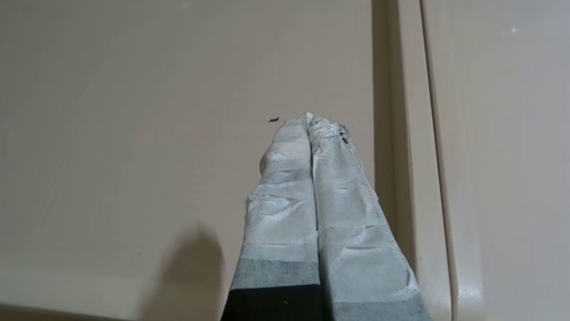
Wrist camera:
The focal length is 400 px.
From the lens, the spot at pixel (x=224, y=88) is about 26 centimeters away.
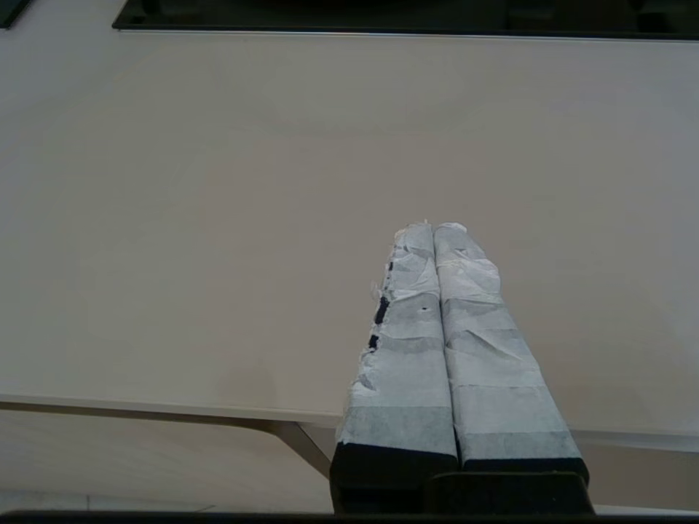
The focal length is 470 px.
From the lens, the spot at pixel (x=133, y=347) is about 24 centimeters away.
